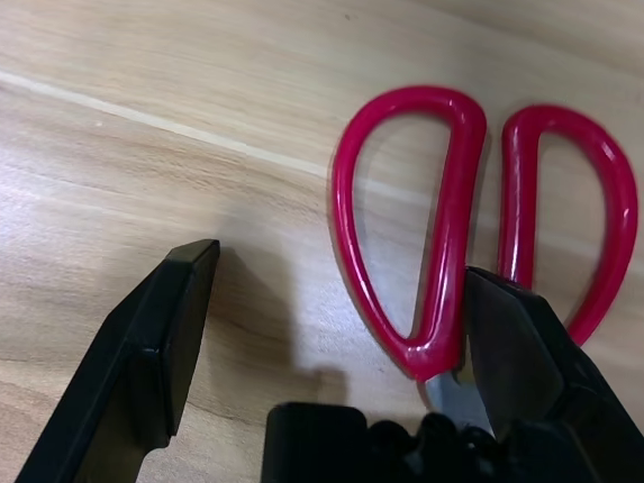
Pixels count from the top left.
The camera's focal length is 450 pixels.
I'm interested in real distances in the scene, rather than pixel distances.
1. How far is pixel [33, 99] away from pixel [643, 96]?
184 millimetres
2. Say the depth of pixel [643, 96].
136 millimetres
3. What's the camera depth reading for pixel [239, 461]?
113 millimetres
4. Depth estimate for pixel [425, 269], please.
127 millimetres
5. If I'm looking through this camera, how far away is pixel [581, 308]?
127 millimetres
